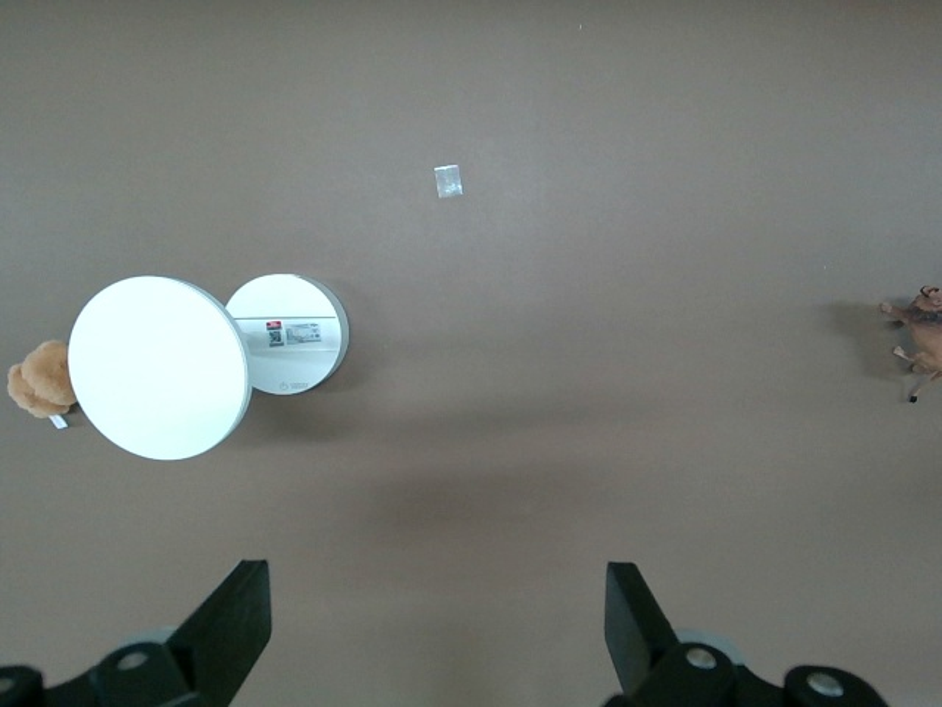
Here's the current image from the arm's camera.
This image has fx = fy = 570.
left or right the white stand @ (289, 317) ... left
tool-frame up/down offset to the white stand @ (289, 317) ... 7 centimetres up
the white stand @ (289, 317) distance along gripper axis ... 40 centimetres
